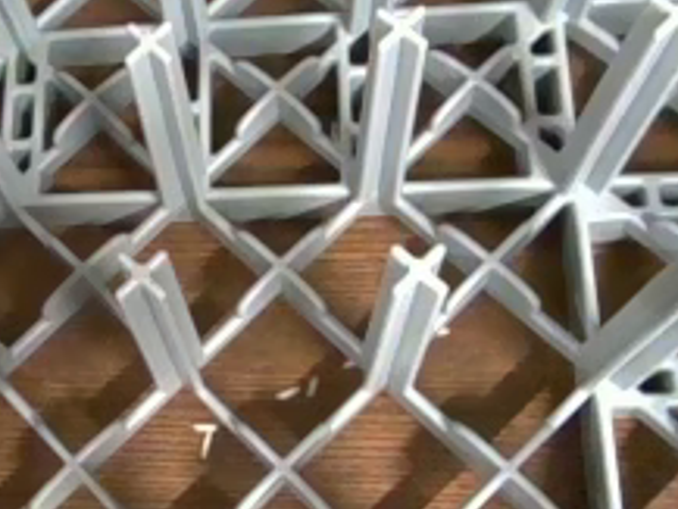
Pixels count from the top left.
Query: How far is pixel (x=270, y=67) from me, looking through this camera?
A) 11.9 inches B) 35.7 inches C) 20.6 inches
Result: A)
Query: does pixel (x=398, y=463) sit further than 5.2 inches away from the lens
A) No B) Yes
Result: B)
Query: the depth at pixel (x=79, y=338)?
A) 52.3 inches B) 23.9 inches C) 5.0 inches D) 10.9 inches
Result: D)
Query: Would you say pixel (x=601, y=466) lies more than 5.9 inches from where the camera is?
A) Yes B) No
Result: A)
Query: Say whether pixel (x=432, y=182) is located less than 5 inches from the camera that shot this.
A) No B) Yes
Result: A)
